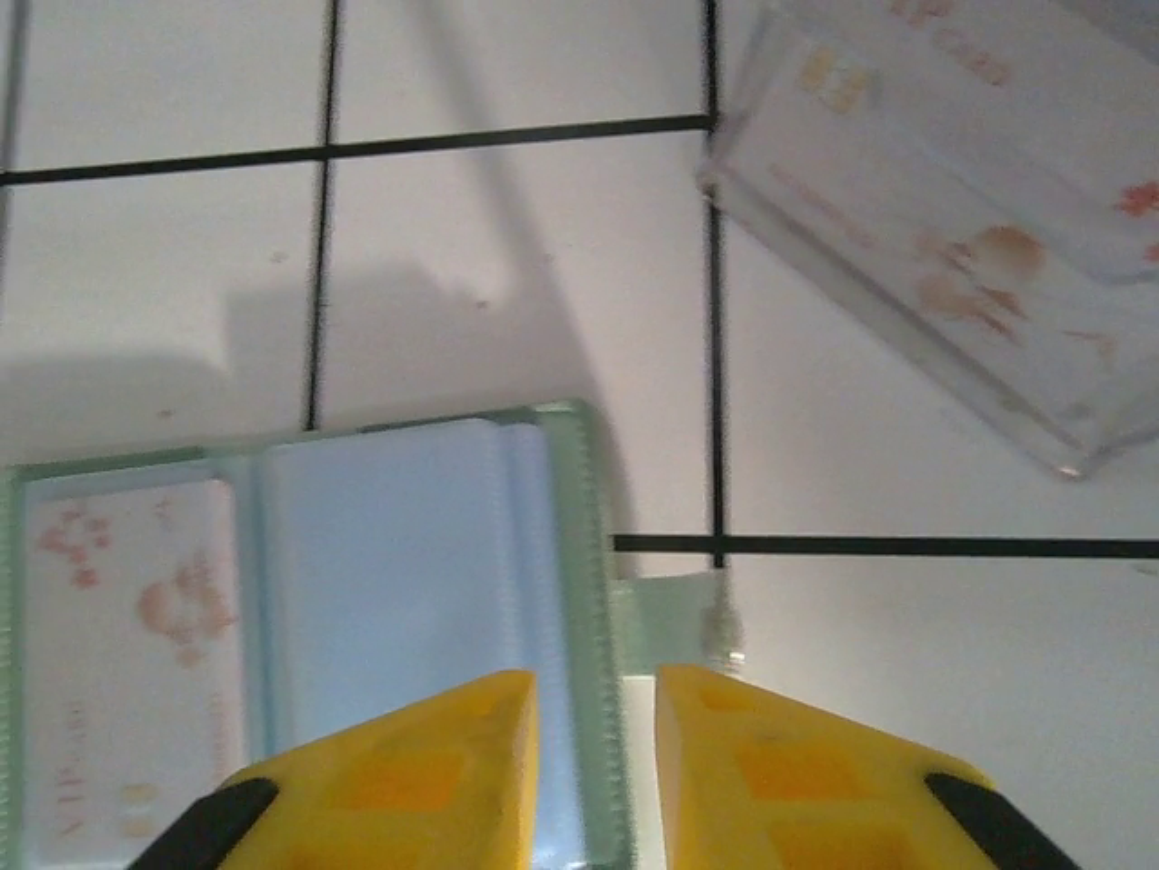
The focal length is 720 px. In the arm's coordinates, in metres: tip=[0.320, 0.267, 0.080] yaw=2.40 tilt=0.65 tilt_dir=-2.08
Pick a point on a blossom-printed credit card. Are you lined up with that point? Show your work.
Blossom-printed credit card: at (134, 725)
Where the gripper would land, going straight down: (646, 645)
Gap right in the image: about -0.128 m
Gap up in the image: about -0.019 m
Image right, in the arm's axes = (cos(yaw), sin(yaw)) = (cos(2.40), sin(2.40)) = (-0.737, 0.675)
Image up, in the arm's axes = (-sin(yaw), cos(yaw)) = (-0.675, -0.737)
Move = gap right * image right + gap up * image up = -0.128 * (-0.737, 0.675) + (-0.019) * (-0.675, -0.737) = (0.107, -0.072) m
New position = tip + move = (0.320, 0.267) + (0.107, -0.072) = (0.427, 0.195) m
Distance to move = sqrt(0.107^2 + (-0.072)^2) = 0.129 m
Lined up (within 0.02 m)? 0.129 >= 0.02, so no
